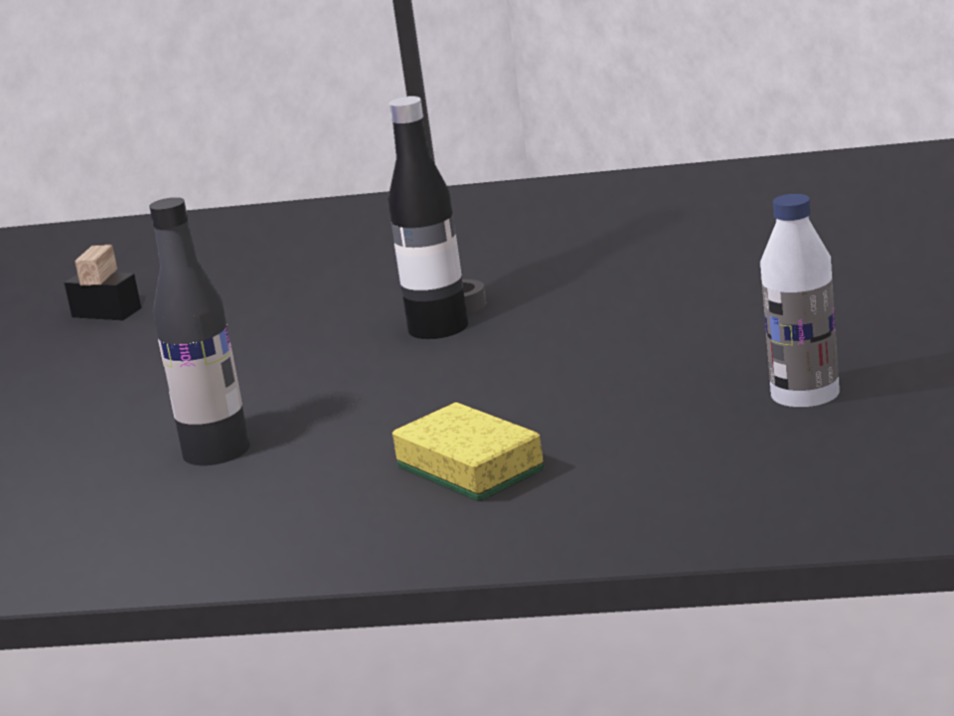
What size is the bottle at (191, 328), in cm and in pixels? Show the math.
Physical size ≈ 23.6 cm
Opposite edges: (165, 198), (218, 463)
Apparent size = √((218 − 165)² + (463 − 198)²) = 270 px
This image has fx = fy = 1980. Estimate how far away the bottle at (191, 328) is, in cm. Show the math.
Depth = focal length × physical size ÷ apparent size = 1980 × 23.6 ÷ 270 = 173.1 cm
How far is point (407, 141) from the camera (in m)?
1.86
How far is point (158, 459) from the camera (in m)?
1.75
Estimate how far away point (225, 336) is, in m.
1.70
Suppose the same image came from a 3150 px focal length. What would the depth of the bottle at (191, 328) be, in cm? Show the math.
Depth = focal length × physical size ÷ apparent size = 3150 × 23.6 ÷ 270 = 275.3 cm
